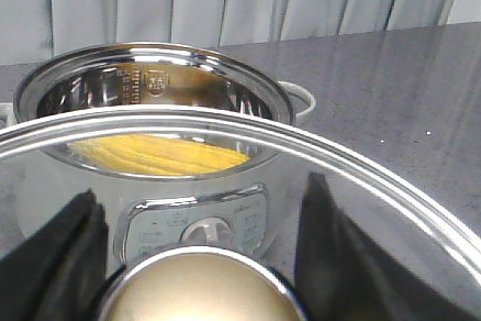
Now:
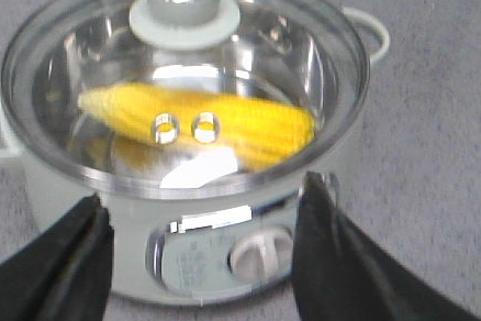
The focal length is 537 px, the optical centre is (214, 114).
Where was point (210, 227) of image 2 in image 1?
[167, 204]
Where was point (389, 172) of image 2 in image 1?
hidden
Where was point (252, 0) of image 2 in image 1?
[209, 69]
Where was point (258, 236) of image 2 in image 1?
[203, 222]
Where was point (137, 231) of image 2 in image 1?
[109, 210]
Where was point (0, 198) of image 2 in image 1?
out of view
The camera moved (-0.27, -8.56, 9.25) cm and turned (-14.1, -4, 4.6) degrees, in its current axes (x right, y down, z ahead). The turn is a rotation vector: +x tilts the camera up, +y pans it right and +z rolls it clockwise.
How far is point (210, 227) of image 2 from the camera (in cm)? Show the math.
In image 1: (167, 204)
Lens distortion: small
With the camera's turn undone = (167, 204) rotated by (14.1, 4, -4.6) degrees = (207, 73)
Parallax in y = 73 - 227 = -154 px
Pixels from centre = 73 - 114 = -41 px
Depth = (focal length * move down - pixels from centre * move ahead) / parallax = (537 * (-8.56) - (-41) * 9.25) / (-154) = (-4596.72 - (-379.25)) / (-154) = -4217.47 / (-154) = 27.4 cm
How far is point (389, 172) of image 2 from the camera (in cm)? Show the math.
In image 1: hidden, so can't triangulate
Depth ≈ 45.8 cm
